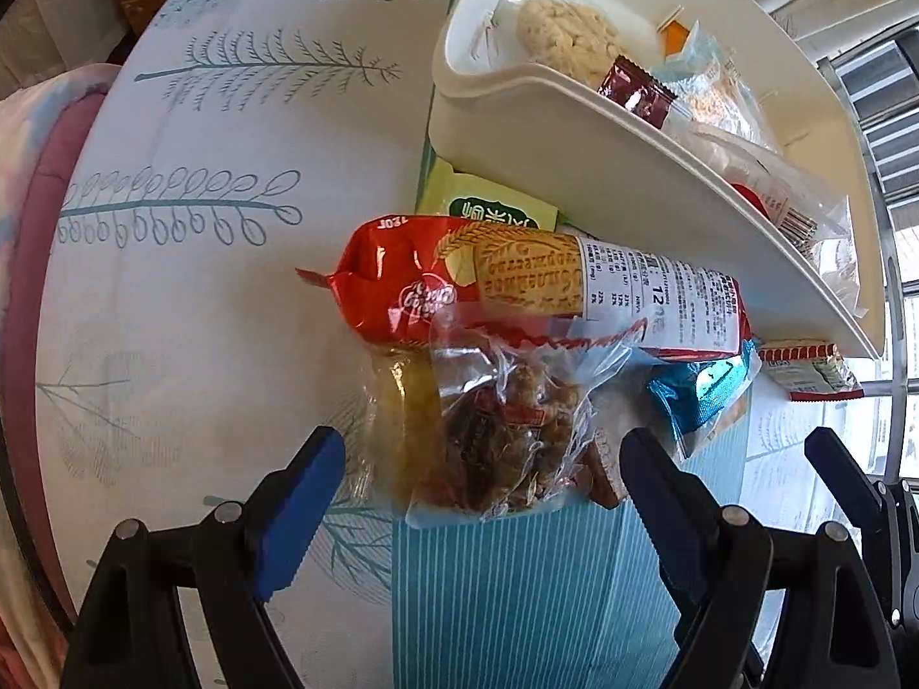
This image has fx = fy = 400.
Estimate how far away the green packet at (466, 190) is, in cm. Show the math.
Physical span ≈ 5.0 cm
Edges: (425, 185), (540, 200)
Span in the image = √((540 − 425)² + (200 − 185)²) = 116 px
Depth = focal length × physical span / span in the image = 400 × 5.0 / 116 = 17.2 cm
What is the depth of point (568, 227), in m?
0.190
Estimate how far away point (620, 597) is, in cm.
18.3
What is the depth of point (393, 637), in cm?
14.7
